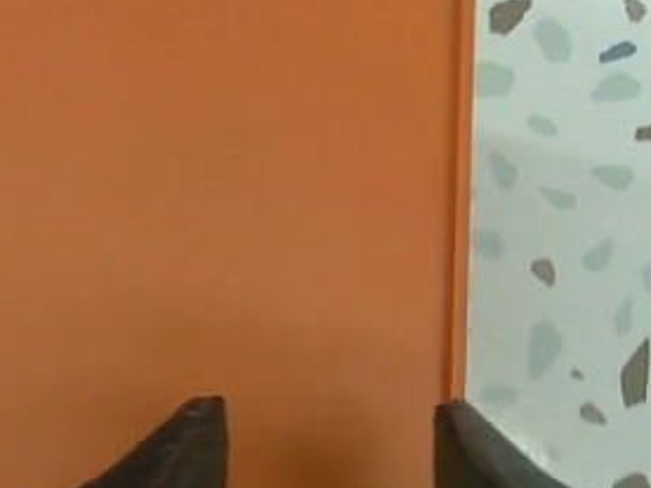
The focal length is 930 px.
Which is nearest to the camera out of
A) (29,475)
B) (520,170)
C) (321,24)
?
(29,475)

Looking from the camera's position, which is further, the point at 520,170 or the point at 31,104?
the point at 520,170

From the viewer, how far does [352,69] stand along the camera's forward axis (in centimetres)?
19.9

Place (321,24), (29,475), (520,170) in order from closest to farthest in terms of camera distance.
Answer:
(29,475) < (321,24) < (520,170)

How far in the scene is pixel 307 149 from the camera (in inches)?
7.67

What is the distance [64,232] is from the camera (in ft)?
0.61

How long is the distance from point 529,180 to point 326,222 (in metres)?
0.18

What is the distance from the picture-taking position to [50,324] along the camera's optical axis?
0.599ft

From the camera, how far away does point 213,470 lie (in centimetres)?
12.7

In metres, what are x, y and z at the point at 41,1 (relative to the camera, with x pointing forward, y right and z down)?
(0.193, -0.058, -0.049)

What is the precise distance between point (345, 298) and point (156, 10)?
0.234 feet

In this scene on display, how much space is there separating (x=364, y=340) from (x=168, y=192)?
0.164ft

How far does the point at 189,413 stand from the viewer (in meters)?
0.13

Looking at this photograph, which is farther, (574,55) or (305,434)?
(574,55)

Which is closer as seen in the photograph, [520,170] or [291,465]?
[291,465]

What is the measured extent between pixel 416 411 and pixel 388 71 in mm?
72

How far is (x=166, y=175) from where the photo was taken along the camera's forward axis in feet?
0.62

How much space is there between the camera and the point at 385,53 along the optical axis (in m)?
0.20

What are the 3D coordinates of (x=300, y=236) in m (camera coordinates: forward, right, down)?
(0.192, -0.005, -0.001)

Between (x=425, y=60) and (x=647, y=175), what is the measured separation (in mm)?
193

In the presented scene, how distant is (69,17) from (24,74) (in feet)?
0.05

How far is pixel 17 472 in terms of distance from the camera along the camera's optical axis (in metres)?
0.18

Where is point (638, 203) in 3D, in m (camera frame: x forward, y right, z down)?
(0.360, 0.121, -0.015)
